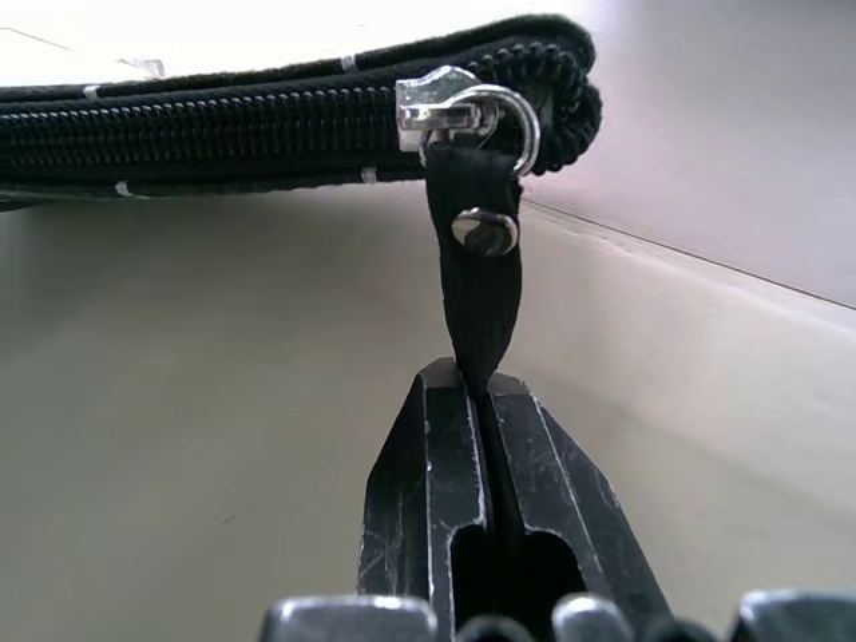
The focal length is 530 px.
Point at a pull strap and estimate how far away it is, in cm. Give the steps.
Position in the image: (474, 187)
Opposite edges: (467, 148), (499, 361)
Apparent size = sqrt((499 - 467)^2 + (361 - 148)^2) = 215 px
Physical size ≈ 3.2 cm
Distance = focal length * physical size / apparent size = 530 * 3.2 / 215 = 7.9 cm
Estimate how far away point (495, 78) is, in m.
0.082
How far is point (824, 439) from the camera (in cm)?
11.2
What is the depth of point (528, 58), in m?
0.081
